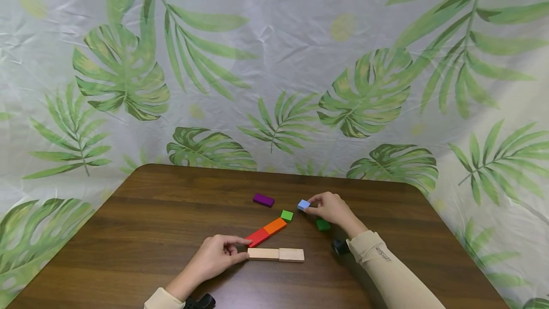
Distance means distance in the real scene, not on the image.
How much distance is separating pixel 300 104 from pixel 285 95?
52 millimetres

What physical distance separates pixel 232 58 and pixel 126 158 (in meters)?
0.492

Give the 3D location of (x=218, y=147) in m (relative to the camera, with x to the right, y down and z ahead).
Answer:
(-0.169, -0.030, 0.671)

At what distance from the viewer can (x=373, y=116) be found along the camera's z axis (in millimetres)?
568

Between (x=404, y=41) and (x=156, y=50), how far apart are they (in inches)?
21.88

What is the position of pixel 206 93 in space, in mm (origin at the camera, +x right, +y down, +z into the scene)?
(-165, -179, 534)

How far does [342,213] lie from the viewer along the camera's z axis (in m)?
0.481

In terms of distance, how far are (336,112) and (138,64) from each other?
0.515 meters

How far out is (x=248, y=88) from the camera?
517mm

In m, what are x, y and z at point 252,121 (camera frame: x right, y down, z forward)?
(-0.052, -0.106, 0.586)

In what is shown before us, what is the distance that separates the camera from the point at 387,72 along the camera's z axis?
1.595 feet

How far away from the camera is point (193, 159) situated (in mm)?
722

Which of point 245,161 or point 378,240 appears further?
point 245,161

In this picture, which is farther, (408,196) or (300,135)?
(408,196)

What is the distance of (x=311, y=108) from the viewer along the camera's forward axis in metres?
0.550

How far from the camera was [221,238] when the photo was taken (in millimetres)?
448

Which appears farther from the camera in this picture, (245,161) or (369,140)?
(245,161)

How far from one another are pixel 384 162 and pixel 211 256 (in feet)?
1.943

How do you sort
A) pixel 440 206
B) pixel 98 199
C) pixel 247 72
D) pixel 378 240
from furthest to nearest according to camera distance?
pixel 440 206
pixel 98 199
pixel 247 72
pixel 378 240

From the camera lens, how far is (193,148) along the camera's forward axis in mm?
680

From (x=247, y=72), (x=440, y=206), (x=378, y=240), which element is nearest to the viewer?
(x=378, y=240)

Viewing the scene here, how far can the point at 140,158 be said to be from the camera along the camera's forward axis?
706 millimetres

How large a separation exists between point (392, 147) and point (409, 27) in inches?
13.60
